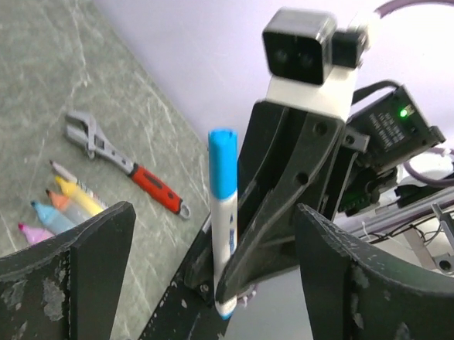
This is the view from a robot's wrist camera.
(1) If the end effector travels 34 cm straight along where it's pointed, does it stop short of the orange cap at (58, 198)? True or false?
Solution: False.
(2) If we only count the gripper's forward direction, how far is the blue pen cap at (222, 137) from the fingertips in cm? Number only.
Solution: 1.7
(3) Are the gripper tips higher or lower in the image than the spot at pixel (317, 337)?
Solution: Higher.
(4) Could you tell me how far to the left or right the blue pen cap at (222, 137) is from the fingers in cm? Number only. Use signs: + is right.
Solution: 0.4
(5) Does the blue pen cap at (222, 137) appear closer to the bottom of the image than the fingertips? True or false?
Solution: False.
